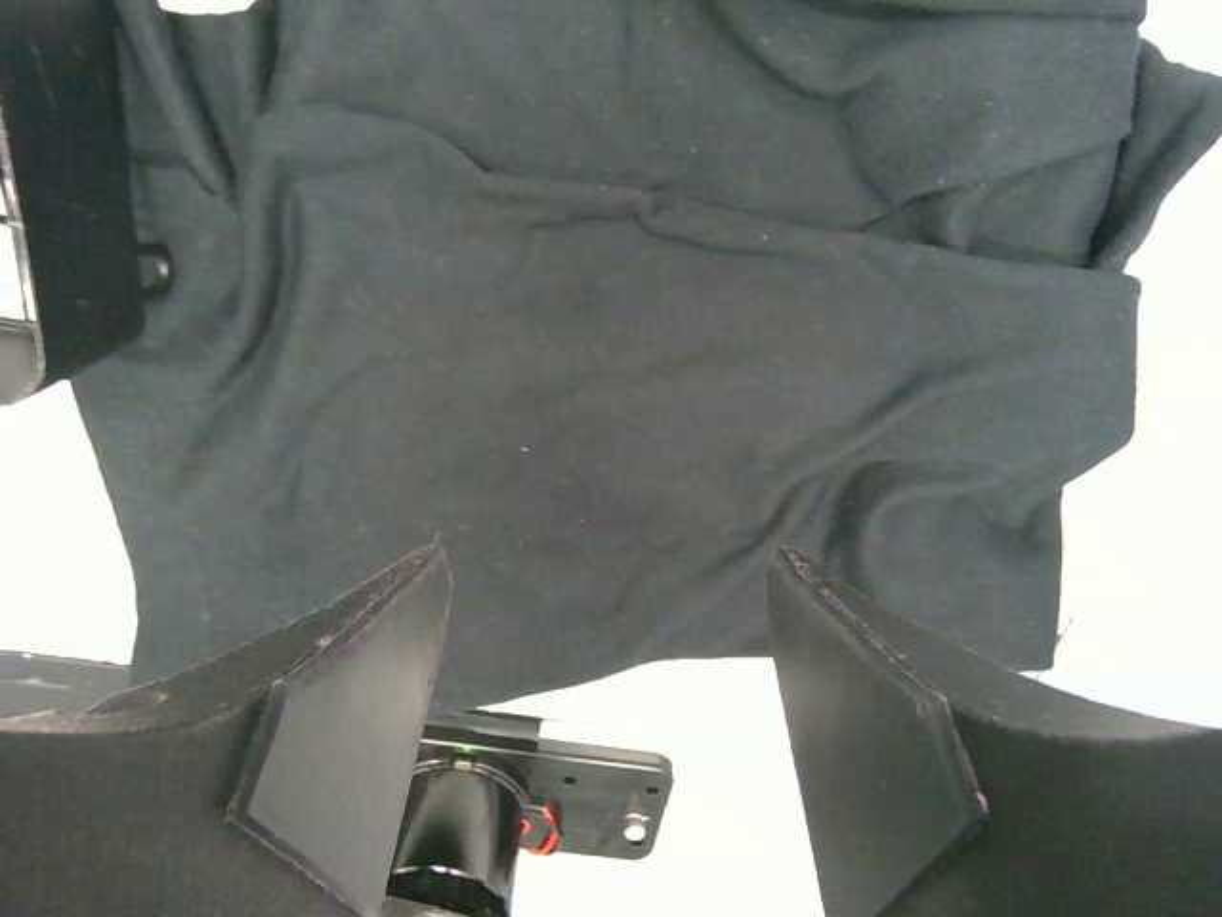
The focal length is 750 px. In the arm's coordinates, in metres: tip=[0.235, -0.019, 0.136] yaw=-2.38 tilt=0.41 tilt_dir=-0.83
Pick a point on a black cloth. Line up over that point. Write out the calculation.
Black cloth: pixel (621, 297)
Where the gripper would land: (607, 376)
Gap right in the image ~ 0.006 m
Gap up in the image ~ 0.026 m
Image right, in the arm's axes = (cos(yaw), sin(yaw)) = (cos(-2.38), sin(-2.38)) = (-0.724, -0.690)
Image up, in the arm's axes = (-sin(yaw), cos(yaw)) = (0.690, -0.724)
Move = gap right * image right + gap up * image up = 0.006 * (-0.724, -0.690) + 0.026 * (0.690, -0.724) = (0.014, -0.023) m
Target = tip + move = (0.235, -0.019) + (0.014, -0.023) = (0.249, -0.042) m
Distance to move = sqrt(0.014**2 + (-0.023)**2) = 0.027 m
Lined up to begin with (within 0.02 m)? 0.027 >= 0.02, so no
